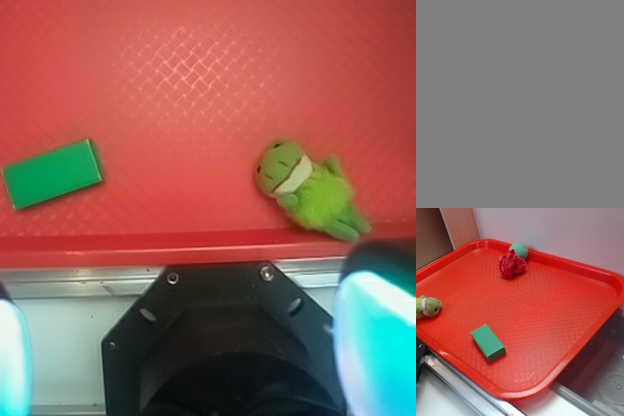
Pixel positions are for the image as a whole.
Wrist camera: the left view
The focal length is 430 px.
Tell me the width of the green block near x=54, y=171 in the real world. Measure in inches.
Around 1.2 in, I'd say.
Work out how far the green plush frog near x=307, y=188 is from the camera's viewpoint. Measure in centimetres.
26.8 cm or so.
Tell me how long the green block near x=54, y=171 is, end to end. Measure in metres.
It measures roughly 0.063 m.
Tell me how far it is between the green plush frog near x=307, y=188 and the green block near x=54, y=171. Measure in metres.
Approximately 0.163 m.
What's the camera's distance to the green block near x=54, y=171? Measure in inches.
It's 10.9 in away.
